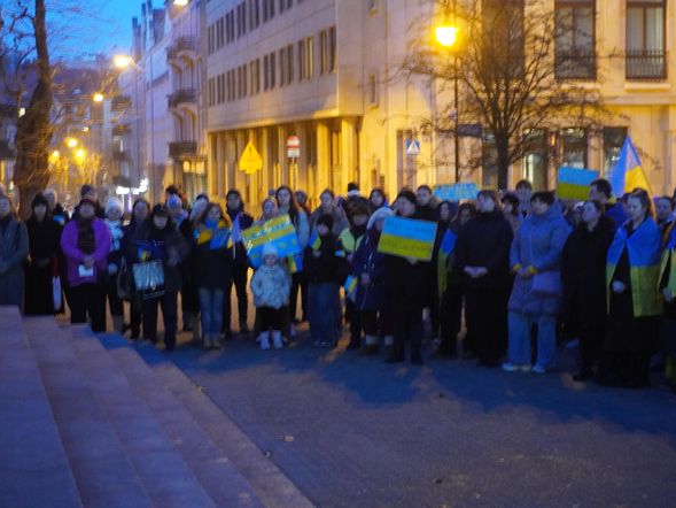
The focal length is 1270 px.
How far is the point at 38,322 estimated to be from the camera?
1470 centimetres

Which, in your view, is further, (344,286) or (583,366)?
(344,286)

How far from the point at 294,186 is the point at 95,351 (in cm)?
4306

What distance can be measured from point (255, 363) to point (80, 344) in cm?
226

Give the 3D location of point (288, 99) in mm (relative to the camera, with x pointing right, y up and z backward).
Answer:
(-2107, 6592, -54259)

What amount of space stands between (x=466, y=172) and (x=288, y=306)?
19179 mm

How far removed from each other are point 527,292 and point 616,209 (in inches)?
88.3

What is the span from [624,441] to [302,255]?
741 cm

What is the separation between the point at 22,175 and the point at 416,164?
13921 mm

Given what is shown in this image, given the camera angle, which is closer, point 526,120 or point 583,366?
point 583,366

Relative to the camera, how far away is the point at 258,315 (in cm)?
1661

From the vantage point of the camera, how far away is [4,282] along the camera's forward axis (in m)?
15.7

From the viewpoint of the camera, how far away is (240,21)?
64.8 meters

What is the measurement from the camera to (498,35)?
24300 millimetres

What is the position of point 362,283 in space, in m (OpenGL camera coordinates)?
(0.30, -0.36, -15.69)

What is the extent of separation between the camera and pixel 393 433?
34.9 ft

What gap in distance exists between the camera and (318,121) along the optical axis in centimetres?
5188

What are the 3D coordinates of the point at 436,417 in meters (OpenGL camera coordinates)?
(0.88, -1.46, -11.33)

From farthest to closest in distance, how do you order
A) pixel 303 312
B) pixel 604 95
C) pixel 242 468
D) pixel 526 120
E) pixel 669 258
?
pixel 604 95 > pixel 526 120 > pixel 303 312 > pixel 669 258 > pixel 242 468

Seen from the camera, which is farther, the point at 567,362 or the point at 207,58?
the point at 207,58

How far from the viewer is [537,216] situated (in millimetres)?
13983

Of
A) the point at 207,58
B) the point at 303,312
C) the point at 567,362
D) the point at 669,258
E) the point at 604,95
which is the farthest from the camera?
the point at 207,58

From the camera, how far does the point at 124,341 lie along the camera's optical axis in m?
15.0
